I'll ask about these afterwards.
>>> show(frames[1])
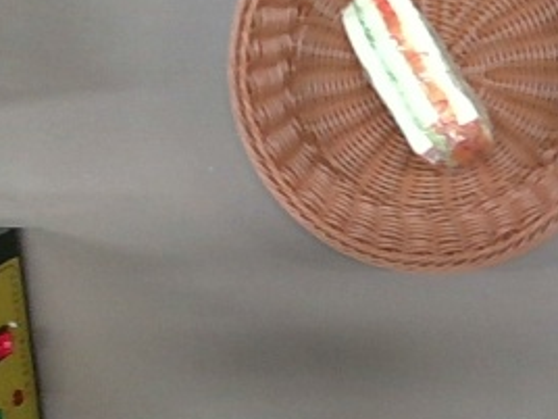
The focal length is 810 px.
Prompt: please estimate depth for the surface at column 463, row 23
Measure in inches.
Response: 23.8 inches

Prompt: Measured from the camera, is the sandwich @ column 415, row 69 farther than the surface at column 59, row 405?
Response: No

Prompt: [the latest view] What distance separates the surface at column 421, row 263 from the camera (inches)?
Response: 24.0 inches

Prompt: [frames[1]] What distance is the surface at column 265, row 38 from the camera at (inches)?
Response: 24.0 inches

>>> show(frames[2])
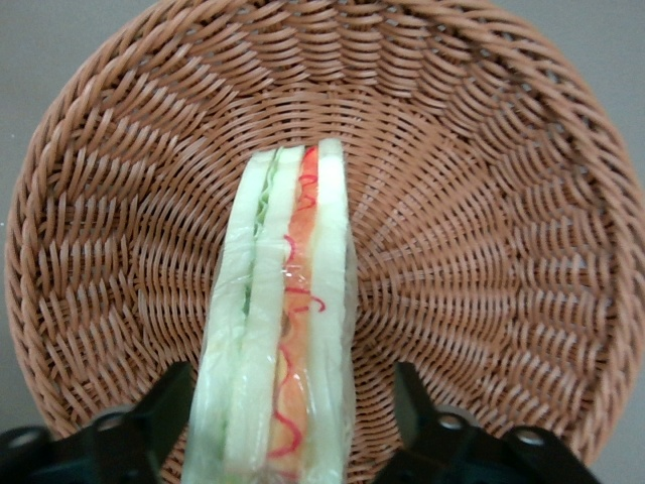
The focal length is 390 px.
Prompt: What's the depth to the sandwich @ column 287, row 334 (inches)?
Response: 5.1 inches

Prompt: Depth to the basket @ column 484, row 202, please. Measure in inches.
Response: 8.1 inches

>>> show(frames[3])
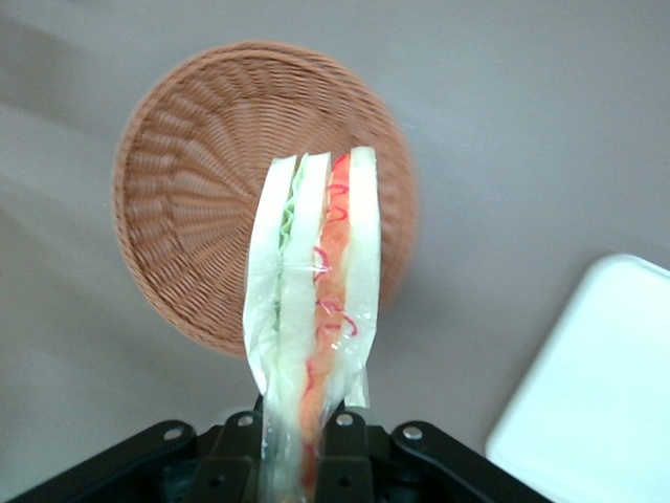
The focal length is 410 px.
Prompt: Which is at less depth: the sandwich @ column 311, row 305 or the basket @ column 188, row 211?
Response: The sandwich

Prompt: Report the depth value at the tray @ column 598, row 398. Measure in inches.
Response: 16.3 inches

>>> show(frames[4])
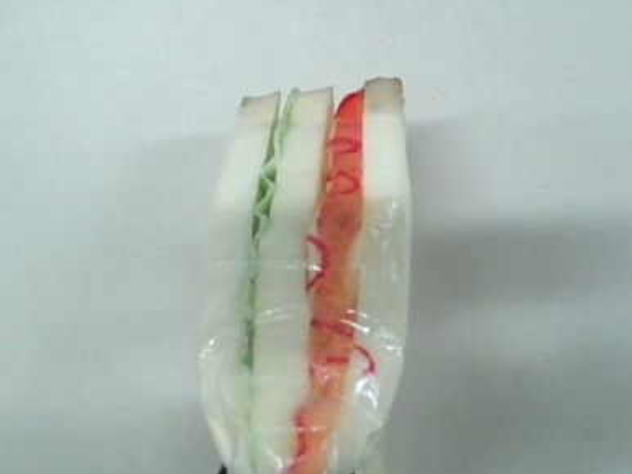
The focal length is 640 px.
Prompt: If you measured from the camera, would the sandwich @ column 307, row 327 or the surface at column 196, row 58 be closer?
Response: The sandwich @ column 307, row 327

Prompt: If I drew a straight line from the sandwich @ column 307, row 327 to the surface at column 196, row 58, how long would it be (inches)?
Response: 5.5 inches

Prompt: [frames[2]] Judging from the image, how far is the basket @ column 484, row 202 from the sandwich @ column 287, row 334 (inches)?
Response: 5.3 inches

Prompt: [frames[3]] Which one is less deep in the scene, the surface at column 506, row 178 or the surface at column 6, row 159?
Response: The surface at column 506, row 178

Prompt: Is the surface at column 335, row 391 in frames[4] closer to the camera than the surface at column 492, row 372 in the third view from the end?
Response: Yes

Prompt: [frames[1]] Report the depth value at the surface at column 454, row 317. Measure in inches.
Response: 26.4 inches

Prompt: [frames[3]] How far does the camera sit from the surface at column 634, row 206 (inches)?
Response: 15.1 inches

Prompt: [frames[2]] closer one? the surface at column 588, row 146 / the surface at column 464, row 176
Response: The surface at column 588, row 146

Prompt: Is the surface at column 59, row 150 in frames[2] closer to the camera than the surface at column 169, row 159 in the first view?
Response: Yes

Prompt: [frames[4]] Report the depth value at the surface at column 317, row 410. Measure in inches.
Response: 5.0 inches

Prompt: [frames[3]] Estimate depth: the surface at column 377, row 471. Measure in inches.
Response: 4.2 inches

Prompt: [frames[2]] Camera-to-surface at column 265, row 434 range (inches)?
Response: 4.5 inches

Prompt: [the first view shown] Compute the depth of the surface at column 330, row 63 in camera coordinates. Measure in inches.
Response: 25.0 inches

